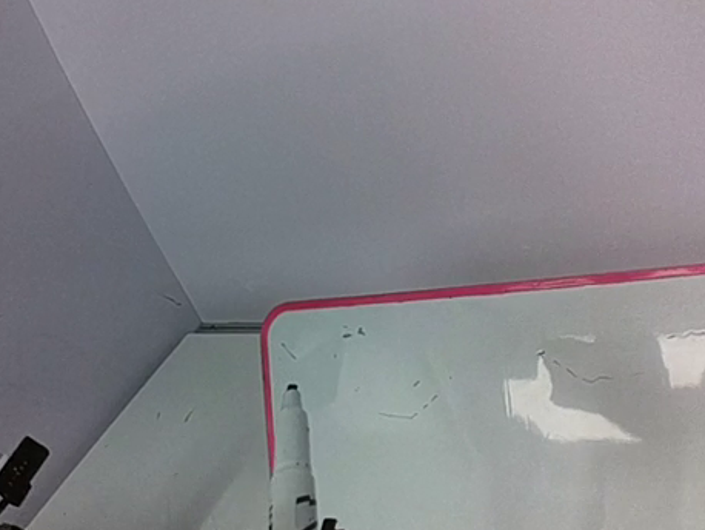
> As seen in the photo, which lies farther from the camera: the white marker at (291, 473) or point (638, 125)?
Point (638, 125).
> Check if point (94, 336) is closer to camera than point (521, 119). True or false?
False.
> Tell me how far into the scene point (582, 82) sits, measured from the camera.
Approx. 49.3 centimeters.
> Of point (62, 122) and point (471, 22), which is a longer way from the camera?
Point (62, 122).
> How far is point (659, 244) from where the picture was taken?
Approx. 55.5 centimeters.
> How distant is the white marker at (291, 473) from point (582, 82)?
Approx. 51.6 centimeters.
> Work out how far point (521, 119) is from point (62, 122).
Approx. 69.1 centimeters.
